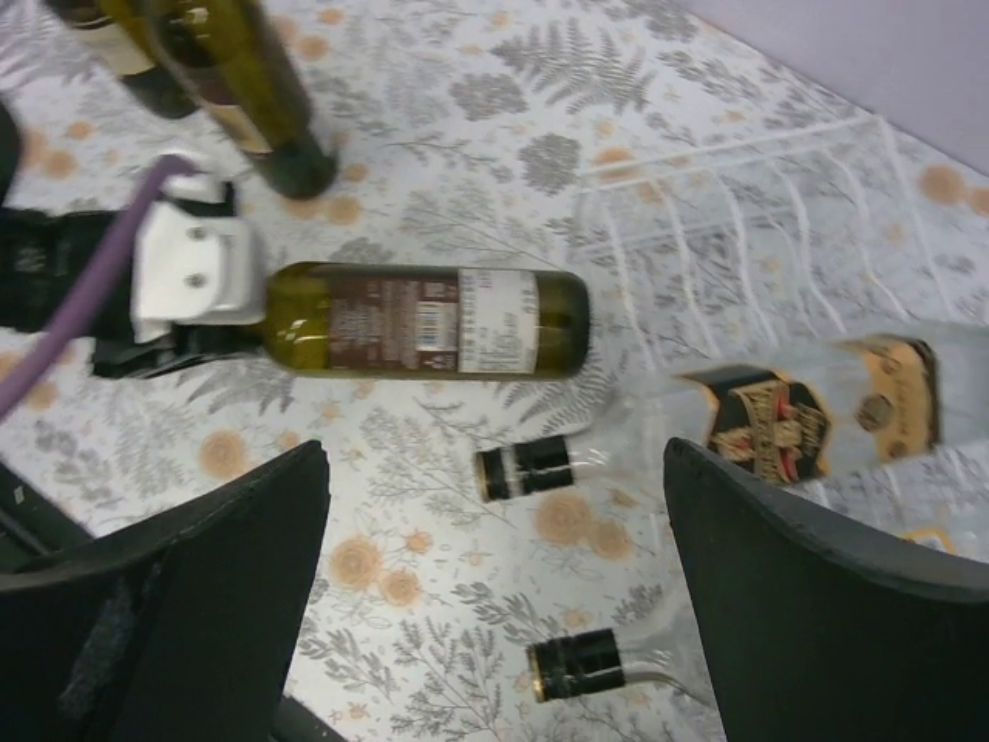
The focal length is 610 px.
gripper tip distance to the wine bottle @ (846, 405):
23.2cm.
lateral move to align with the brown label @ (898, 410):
Right: 20.4cm.
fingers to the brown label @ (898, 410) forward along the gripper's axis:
10.1cm.
